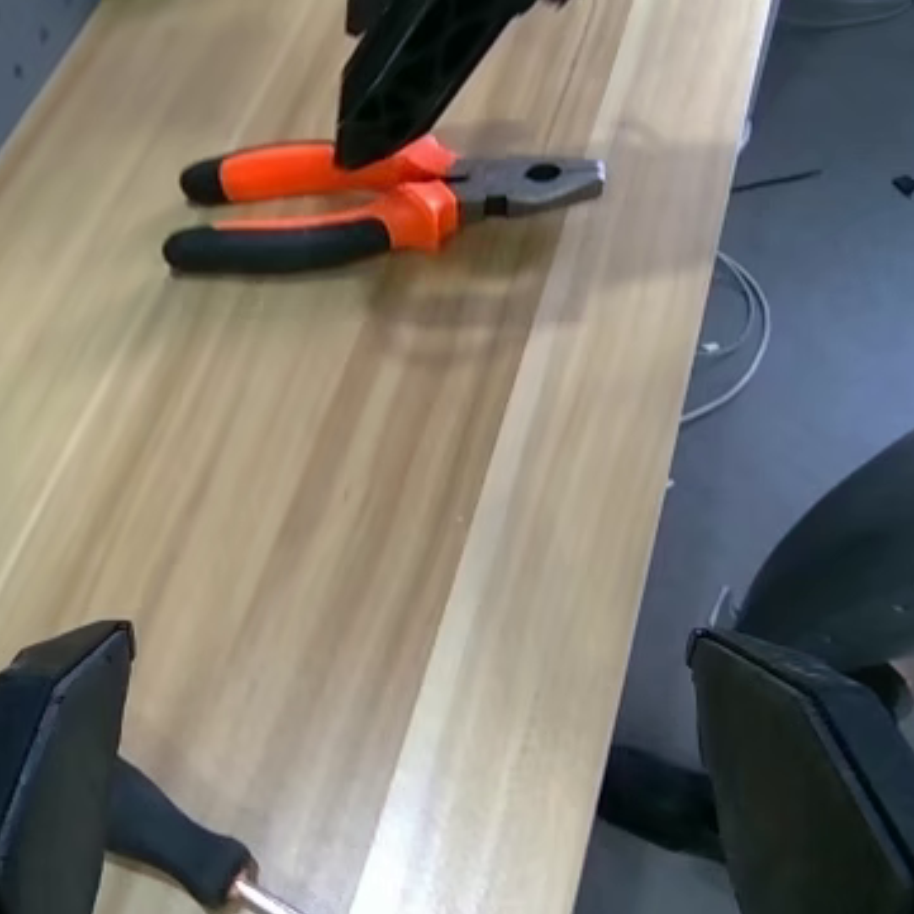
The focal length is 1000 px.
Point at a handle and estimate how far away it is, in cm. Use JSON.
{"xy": [289, 168], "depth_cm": 36.5}
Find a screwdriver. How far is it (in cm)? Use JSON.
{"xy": [155, 834], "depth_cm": 25.8}
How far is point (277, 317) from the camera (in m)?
0.349
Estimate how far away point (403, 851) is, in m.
0.258
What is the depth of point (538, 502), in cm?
30.2
